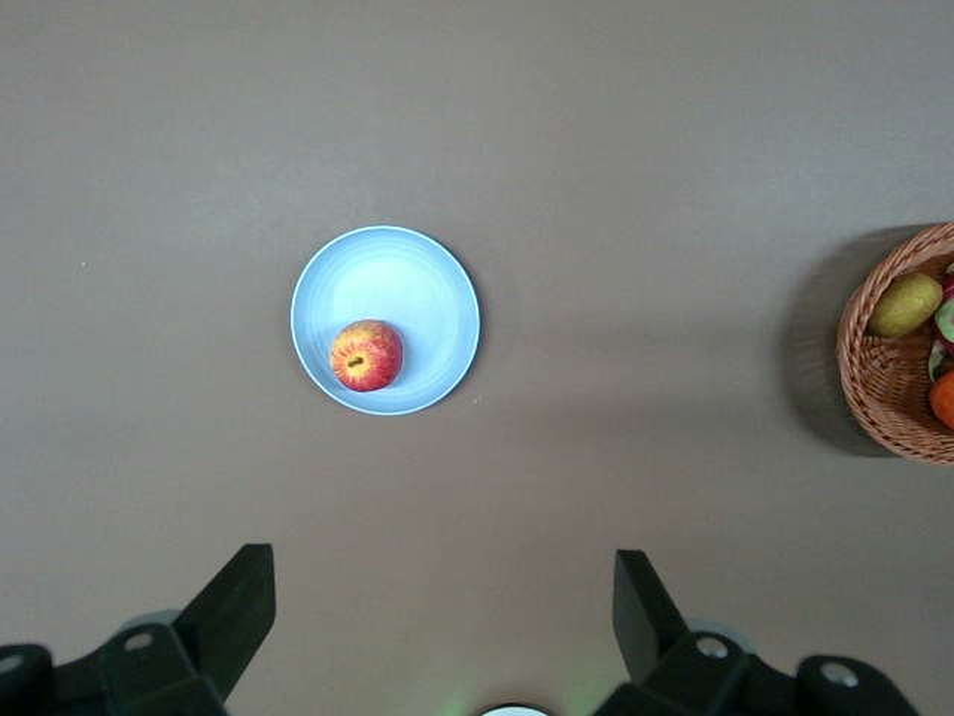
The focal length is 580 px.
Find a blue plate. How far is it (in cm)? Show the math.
Pixel: (392, 275)
Opposite edges: (291, 320), (479, 320)
Apparent span = 479 − 291 = 188 px
Actual span ≈ 19.9 cm
Depth = focal length × actual span ÷ apparent span = 580 × 19.9 ÷ 188 = 61.4 cm
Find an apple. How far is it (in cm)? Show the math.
Pixel: (365, 358)
Opposite edges: (366, 319), (366, 391)
Apparent span = 391 − 319 = 72 px
Actual span ≈ 7.2 cm
Depth = focal length × actual span ÷ apparent span = 580 × 7.2 ÷ 72 = 58.0 cm
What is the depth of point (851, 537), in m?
0.662
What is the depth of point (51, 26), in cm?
58.7
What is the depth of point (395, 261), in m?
0.614
